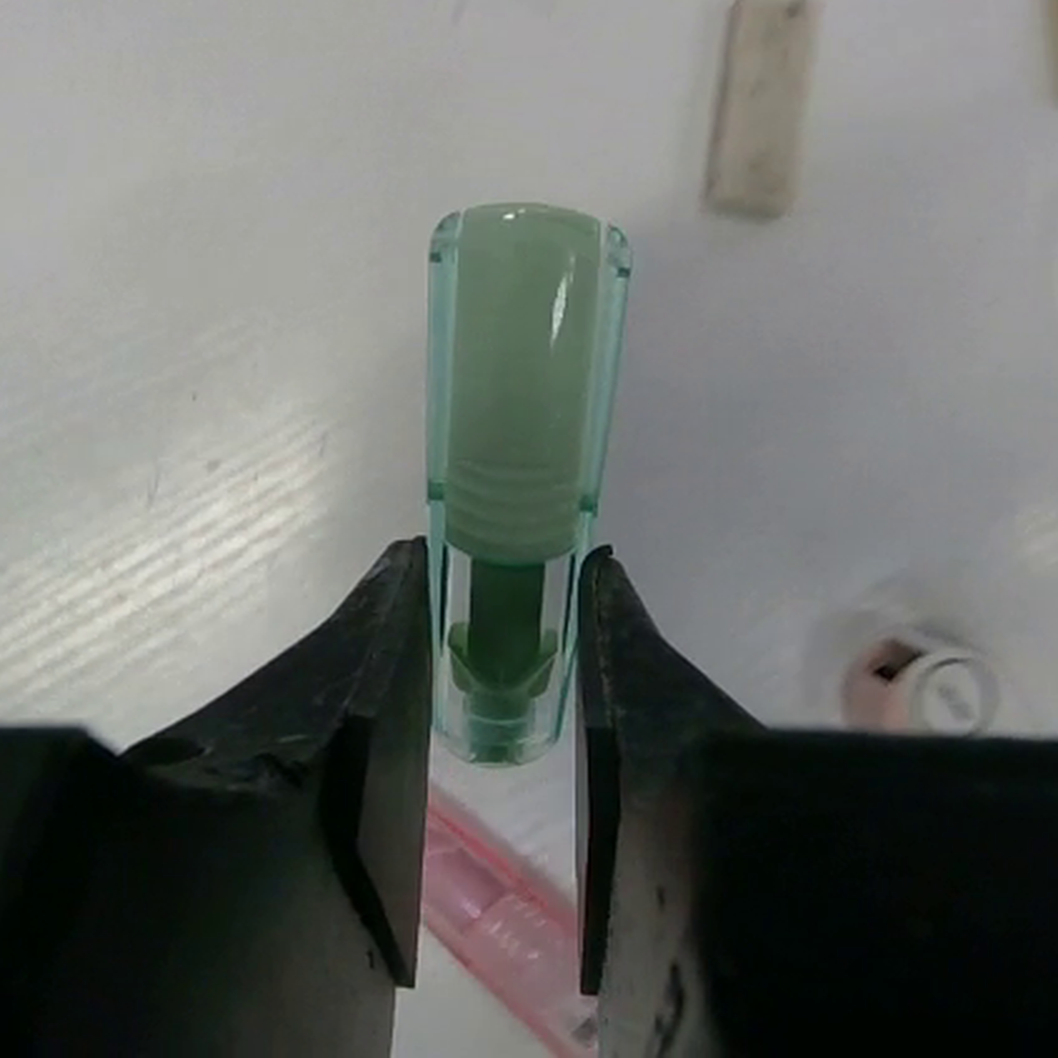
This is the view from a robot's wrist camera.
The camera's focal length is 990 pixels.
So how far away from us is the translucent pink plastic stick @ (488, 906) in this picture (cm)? Around 23.5 centimetres
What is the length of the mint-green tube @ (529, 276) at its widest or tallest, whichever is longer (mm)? Around 83 millimetres
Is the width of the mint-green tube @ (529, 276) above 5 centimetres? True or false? False
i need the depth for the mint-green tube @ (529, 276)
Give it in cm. Around 12.9 centimetres
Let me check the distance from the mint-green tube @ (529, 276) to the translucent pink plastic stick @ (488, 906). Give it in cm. Around 16.9 centimetres
